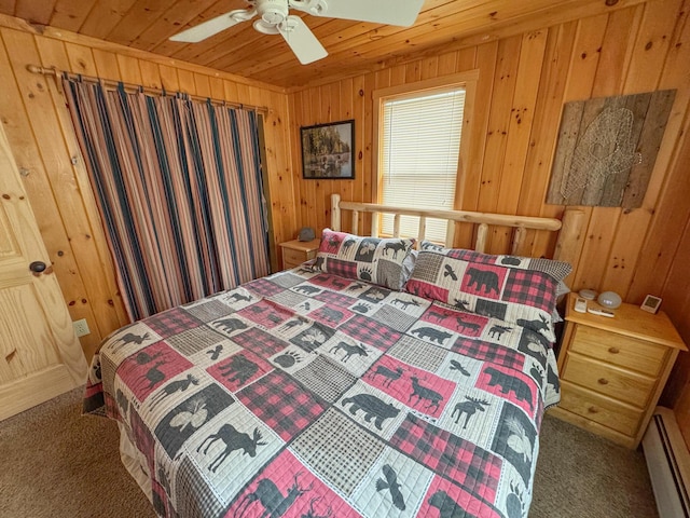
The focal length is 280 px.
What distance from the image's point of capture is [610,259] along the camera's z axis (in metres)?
1.66

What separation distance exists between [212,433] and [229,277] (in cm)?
190

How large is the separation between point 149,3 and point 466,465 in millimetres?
2418

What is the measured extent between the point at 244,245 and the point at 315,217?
2.64ft

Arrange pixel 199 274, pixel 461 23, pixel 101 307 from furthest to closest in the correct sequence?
pixel 199 274 > pixel 101 307 > pixel 461 23

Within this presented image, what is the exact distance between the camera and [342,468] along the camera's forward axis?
82 cm

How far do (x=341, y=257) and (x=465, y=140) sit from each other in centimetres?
123

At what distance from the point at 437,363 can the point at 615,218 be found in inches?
54.5

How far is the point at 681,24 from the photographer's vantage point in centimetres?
131

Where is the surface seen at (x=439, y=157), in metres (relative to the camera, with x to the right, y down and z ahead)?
(0.73, -0.79, 2.15)

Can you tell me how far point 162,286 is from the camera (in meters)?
2.24

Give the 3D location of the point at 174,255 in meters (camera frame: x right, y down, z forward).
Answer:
(-1.40, -0.03, 2.29)

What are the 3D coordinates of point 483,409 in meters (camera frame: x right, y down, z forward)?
(0.50, 0.54, 1.00)

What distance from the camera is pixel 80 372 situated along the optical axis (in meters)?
2.02

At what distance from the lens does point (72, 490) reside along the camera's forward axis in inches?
53.4

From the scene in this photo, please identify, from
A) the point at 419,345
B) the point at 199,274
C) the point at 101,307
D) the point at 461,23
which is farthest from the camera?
the point at 199,274

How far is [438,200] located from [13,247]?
2826mm

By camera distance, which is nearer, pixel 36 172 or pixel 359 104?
pixel 36 172

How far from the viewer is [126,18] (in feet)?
5.10

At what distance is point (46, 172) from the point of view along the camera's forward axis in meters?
1.75

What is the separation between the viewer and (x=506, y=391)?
1.08m

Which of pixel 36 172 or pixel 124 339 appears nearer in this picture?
pixel 124 339
